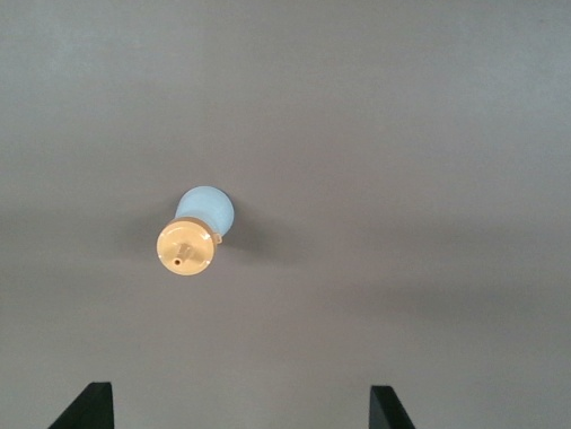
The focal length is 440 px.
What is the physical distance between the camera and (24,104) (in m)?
0.525

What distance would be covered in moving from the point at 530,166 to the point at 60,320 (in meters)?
0.648

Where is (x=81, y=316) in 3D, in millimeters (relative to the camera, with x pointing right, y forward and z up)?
(-281, 585, -141)

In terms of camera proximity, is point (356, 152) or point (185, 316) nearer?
point (356, 152)

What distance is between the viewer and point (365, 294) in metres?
0.581

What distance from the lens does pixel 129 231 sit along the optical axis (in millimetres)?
560

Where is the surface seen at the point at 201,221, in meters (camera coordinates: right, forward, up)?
(-0.080, 0.413, -0.007)

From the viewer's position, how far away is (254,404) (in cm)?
61.7

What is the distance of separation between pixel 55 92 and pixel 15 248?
0.701ft

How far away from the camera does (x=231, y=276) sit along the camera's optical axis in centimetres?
57.4

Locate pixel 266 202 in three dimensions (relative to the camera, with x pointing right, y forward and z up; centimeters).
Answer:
(-2.4, 55.3, 1.4)

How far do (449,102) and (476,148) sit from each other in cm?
6.6

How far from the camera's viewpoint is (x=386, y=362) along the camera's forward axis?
603mm

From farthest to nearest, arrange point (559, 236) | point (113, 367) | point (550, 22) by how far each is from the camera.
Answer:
point (113, 367) → point (559, 236) → point (550, 22)

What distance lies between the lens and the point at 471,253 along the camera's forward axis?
570mm

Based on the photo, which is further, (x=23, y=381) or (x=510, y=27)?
(x=23, y=381)

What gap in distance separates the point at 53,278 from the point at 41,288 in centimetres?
2.4

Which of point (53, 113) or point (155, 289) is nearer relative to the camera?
point (53, 113)

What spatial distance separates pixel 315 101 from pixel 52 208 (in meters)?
0.359

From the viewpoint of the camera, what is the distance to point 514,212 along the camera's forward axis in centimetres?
55.9

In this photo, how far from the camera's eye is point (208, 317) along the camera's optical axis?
586 mm

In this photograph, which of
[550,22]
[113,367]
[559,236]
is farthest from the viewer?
[113,367]

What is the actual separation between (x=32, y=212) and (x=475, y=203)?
0.567 m
